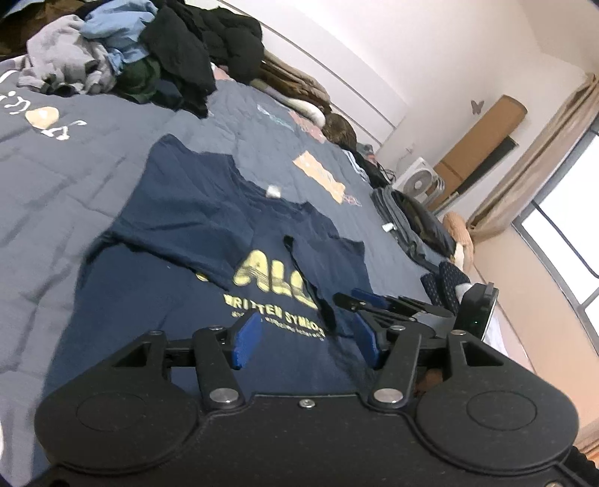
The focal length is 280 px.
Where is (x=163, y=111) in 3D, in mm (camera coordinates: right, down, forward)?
(-298, -282, 476)

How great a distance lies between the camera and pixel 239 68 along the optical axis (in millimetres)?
1028

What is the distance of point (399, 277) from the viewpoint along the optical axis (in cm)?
69.0

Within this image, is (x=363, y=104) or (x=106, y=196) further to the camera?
(x=363, y=104)

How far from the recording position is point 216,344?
8.5 cm

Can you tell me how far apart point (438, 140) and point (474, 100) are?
0.531m

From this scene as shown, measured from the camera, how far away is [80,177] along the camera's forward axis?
0.238 m

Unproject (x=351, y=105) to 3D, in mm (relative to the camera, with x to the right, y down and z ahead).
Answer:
(290, -921, 1646)

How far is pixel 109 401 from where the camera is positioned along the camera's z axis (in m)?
0.048

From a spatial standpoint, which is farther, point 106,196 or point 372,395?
point 106,196

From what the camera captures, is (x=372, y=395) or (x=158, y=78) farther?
(x=158, y=78)

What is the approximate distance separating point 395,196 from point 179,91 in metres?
0.815

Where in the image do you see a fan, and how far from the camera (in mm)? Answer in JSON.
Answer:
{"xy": [417, 182], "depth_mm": 1901}

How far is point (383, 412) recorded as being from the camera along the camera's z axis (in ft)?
0.181

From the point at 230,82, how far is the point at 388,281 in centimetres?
93.7

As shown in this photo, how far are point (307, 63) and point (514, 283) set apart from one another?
6.042 ft

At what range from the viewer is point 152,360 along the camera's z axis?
0.069 meters

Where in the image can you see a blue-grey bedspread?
[56,157]

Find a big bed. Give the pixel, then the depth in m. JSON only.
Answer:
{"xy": [75, 180], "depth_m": 0.231}

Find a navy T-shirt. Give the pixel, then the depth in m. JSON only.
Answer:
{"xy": [179, 209], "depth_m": 0.305}

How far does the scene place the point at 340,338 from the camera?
0.369 meters
